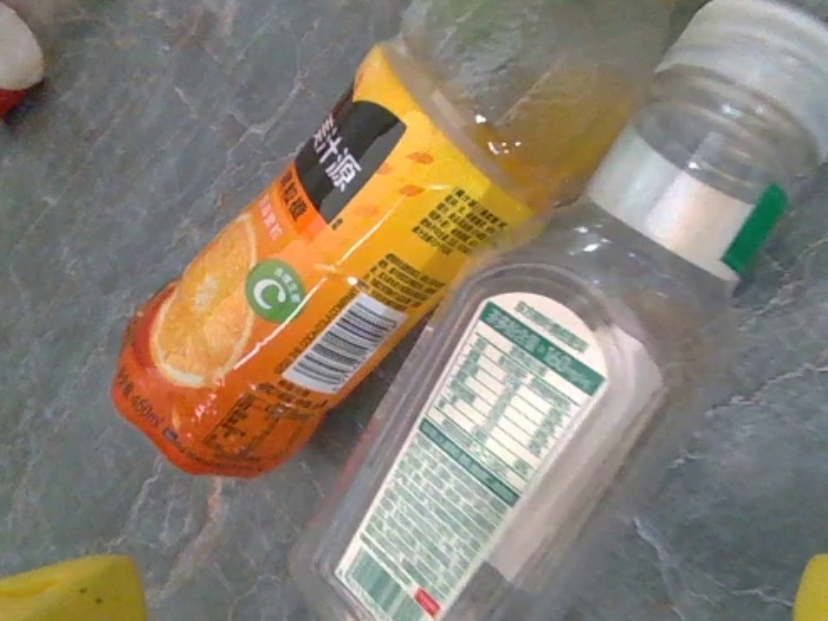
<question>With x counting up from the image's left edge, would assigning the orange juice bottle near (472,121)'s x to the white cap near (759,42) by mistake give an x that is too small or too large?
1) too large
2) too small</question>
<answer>2</answer>
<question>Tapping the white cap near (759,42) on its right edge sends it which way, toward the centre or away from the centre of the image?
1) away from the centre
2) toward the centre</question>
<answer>2</answer>
